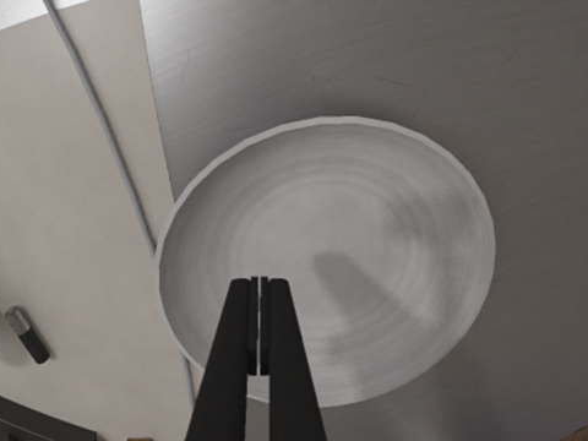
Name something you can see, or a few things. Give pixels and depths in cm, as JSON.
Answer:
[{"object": "battery", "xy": [26, 335], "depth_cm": 24.6}, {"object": "bowl", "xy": [341, 246], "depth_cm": 23.6}, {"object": "box", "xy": [9, 418], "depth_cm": 28.2}]

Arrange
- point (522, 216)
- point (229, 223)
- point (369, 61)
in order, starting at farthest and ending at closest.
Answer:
point (522, 216)
point (229, 223)
point (369, 61)

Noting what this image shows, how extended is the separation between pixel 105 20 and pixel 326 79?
0.12 m

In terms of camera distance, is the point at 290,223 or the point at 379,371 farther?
the point at 379,371

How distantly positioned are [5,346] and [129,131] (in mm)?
230

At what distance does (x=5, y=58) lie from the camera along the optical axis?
173mm

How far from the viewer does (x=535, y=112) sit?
0.691 feet

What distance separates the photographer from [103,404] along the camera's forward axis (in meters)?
0.30

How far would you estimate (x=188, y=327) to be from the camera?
224mm

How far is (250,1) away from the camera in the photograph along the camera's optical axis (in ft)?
0.58

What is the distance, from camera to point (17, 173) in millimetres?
205

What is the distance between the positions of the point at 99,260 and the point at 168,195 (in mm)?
68

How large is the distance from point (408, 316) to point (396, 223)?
6.7 cm

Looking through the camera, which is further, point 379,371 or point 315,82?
point 379,371

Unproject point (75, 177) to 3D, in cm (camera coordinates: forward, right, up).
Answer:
(20.9, -12.8, 2.6)

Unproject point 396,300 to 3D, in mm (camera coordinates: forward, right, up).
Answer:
(254, 68, -52)

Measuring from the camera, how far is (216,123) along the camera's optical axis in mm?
204

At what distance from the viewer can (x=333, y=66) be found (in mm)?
195
